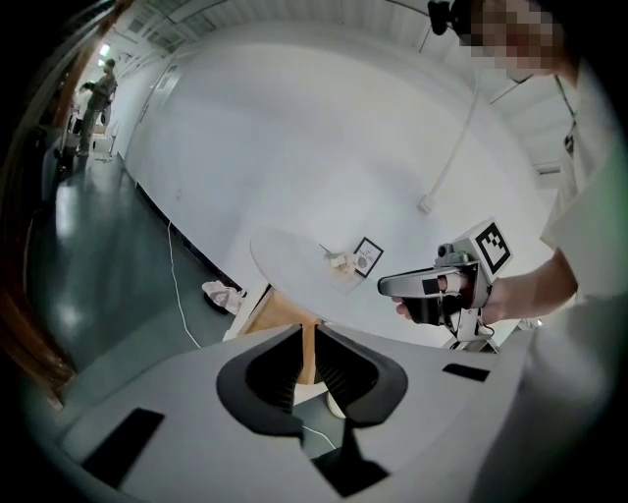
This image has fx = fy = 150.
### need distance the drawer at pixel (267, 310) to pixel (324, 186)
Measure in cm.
74.8 centimeters

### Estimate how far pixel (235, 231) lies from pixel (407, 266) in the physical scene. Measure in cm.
123.5 centimeters

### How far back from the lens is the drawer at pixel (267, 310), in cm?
53.3 centimeters

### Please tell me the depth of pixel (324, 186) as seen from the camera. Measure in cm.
85.8 centimeters

